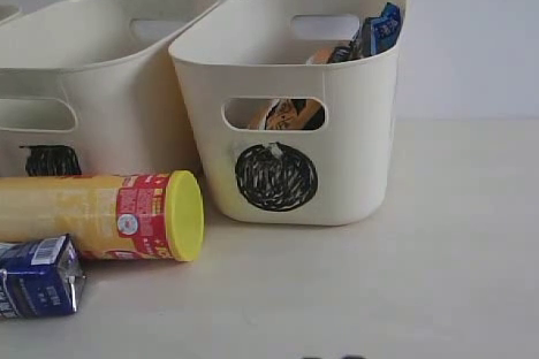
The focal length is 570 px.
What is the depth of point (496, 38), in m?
0.606
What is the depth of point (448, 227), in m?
0.478
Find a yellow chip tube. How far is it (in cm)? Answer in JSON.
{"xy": [88, 214], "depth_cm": 42.1}
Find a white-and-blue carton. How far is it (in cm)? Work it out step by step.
Position in the image: (24, 280)
Opposite edges: (24, 243), (30, 318)
Apparent size = sqrt((30 - 24)^2 + (318 - 243)^2) = 75 px
Physical size ≈ 5.2 cm
Depth = focal length * physical size / apparent size = 570 * 5.2 / 75 = 39.5 cm
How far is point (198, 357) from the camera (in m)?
0.370
